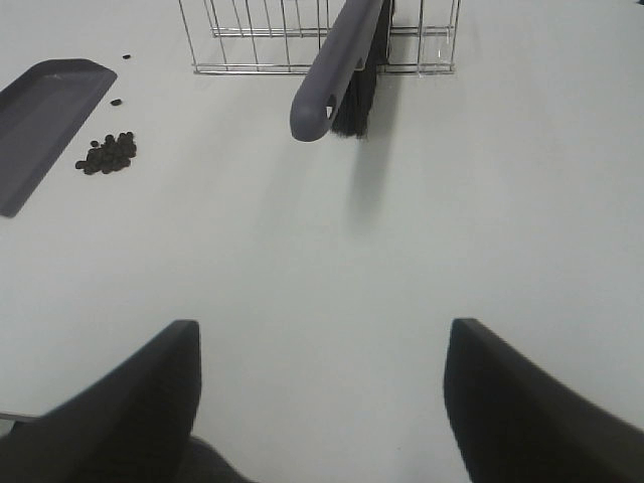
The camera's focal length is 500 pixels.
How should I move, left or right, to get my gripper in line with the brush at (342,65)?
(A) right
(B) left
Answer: A
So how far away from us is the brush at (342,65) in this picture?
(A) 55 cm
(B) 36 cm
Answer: B
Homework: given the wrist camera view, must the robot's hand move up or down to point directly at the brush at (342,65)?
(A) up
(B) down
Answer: A
